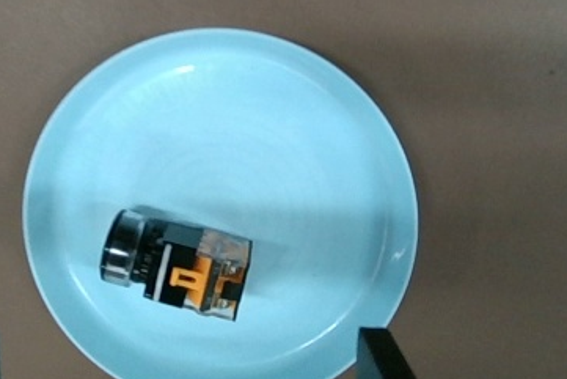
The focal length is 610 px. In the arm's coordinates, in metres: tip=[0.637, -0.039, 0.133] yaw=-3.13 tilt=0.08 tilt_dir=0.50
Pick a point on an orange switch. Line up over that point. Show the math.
Orange switch: pixel (181, 275)
Spot straight below the gripper: (213, 221)
Offset right in the picture ≈ -0.013 m
Offset up in the picture ≈ -0.016 m
Picture right, in the arm's axes = (cos(yaw), sin(yaw)) = (cos(-3.13), sin(-3.13)) = (-1.000, -0.012)
Picture up, in the arm's axes = (-sin(yaw), cos(yaw)) = (0.012, -1.000)
Move = offset right × picture right + offset up × picture up = -0.013 × (-1.000, -0.012) + (-0.016) × (0.012, -1.000) = (0.013, 0.016) m
Goal = tip + move = (0.637, -0.039) + (0.013, 0.016) = (0.650, -0.023) m
Length of the move = √(0.013² + 0.016²) = 0.021 m
Lined up before moving (within 0.02 m)? 0.021 ≥ 0.02, so no
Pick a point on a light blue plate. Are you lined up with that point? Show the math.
Light blue plate: pixel (219, 219)
Spot straight below the gripper: (213, 221)
Offset right in the picture ≈ 0.002 m
Offset up in the picture ≈ 0.001 m
Picture right, in the arm's axes = (cos(yaw), sin(yaw)) = (cos(-3.13), sin(-3.13)) = (-1.000, -0.012)
Picture up, in the arm's axes = (-sin(yaw), cos(yaw)) = (0.012, -1.000)
Move = offset right × picture right + offset up × picture up = 0.002 × (-1.000, -0.012) + 0.001 × (0.012, -1.000) = (-0.002, -0.001) m
Goal = tip + move = (0.637, -0.039) + (-0.002, -0.001) = (0.635, -0.040) m
Length of the move = √((-0.002)² + (-0.001)²) = 0.002 m
Lined up (within 0.02 m)? 0.002 < 0.02, so yes
